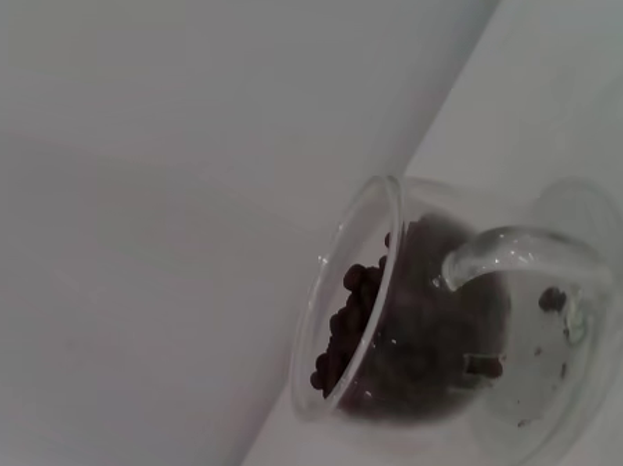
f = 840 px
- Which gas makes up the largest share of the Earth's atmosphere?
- Nitrogen
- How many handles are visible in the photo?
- One handle
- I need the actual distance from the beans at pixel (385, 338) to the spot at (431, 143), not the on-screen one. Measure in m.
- 0.258 m
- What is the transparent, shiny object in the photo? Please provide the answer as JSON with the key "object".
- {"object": "glass mug"}
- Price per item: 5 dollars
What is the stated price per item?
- 5 dollars
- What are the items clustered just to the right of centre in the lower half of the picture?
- Small, dark brown, rounded pieces
